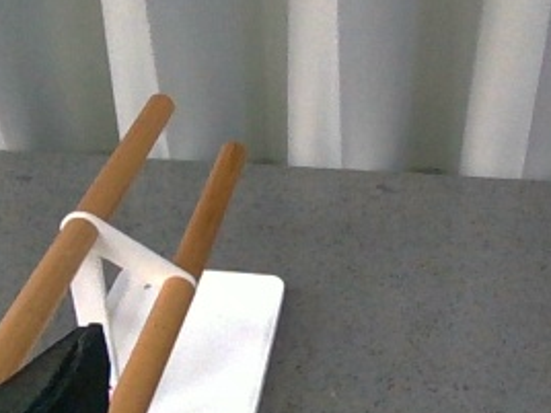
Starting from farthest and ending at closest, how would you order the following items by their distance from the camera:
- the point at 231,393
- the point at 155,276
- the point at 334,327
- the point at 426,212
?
the point at 426,212
the point at 334,327
the point at 231,393
the point at 155,276

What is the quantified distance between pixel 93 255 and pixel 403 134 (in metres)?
0.370

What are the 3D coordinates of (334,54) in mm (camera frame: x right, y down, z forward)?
(45, -116, 624)

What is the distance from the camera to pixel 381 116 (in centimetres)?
67.2

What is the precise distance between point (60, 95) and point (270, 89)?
18.7cm

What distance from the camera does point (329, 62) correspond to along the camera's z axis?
0.631 meters

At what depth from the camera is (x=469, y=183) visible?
678 mm

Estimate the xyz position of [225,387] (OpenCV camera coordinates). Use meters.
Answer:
(-0.028, 0.104, 0.482)

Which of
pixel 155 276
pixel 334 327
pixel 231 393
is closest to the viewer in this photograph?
pixel 155 276

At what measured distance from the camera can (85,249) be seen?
1.201ft

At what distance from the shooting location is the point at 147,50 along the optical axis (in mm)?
641

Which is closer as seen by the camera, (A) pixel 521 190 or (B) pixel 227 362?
(B) pixel 227 362

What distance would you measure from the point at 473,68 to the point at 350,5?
11.9 cm

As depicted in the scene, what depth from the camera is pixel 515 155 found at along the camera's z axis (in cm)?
66.7

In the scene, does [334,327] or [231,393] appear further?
[334,327]

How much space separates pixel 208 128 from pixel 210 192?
273 mm

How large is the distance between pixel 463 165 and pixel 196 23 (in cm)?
25.3

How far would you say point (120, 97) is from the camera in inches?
27.21

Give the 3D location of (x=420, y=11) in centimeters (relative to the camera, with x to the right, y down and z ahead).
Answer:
(11.4, -15.3, 63.3)

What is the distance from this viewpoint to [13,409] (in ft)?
0.277

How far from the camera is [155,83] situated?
2.161 feet

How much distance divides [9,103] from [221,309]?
0.296m
